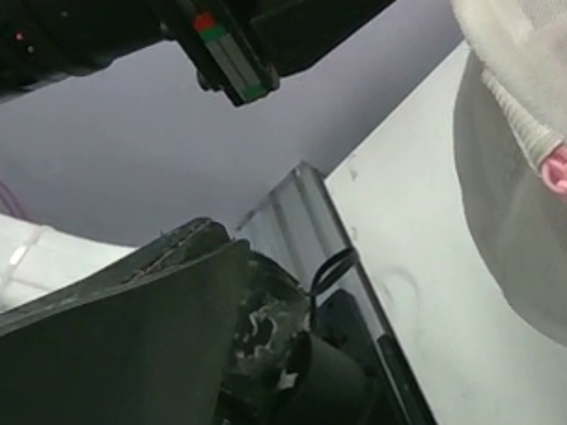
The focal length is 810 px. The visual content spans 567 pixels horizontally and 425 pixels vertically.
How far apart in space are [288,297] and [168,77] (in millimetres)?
311

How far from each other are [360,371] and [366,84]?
312mm

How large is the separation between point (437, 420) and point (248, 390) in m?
0.114

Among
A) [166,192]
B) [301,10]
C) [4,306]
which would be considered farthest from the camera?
[166,192]

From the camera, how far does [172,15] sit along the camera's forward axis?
0.707 ft

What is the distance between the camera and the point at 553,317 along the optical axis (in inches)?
10.12

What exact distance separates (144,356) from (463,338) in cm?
40.4

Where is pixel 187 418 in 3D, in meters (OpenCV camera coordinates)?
(-0.014, 0.031, 0.132)

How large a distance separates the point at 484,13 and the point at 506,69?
0.015 metres

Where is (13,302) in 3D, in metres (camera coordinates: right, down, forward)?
(-0.137, 0.046, 0.468)

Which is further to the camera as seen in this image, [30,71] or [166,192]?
[166,192]

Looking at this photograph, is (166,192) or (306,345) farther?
(166,192)

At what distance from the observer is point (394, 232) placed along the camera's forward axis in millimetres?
609

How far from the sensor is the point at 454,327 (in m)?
0.504

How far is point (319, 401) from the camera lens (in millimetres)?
482

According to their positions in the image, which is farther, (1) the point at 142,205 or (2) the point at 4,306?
(1) the point at 142,205

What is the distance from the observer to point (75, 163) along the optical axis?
0.735 metres

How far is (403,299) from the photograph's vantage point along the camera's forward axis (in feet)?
1.833

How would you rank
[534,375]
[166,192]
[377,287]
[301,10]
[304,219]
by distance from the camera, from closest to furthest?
[301,10], [534,375], [377,287], [304,219], [166,192]

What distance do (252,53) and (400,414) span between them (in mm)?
319

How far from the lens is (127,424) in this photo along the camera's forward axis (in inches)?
4.34

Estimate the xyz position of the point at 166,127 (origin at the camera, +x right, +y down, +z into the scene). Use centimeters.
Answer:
(-9.6, -7.4, 73.0)

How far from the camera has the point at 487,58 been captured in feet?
0.591
